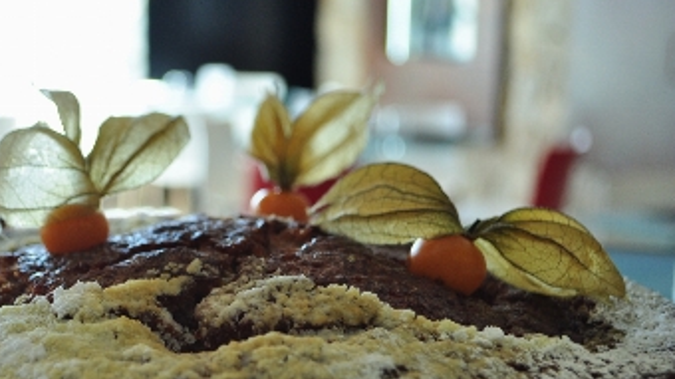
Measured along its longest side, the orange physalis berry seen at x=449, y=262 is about 0.018 meters.
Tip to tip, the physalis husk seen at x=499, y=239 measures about 0.072 meters.
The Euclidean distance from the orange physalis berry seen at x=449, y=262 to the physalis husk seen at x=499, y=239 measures 0.014 meters.
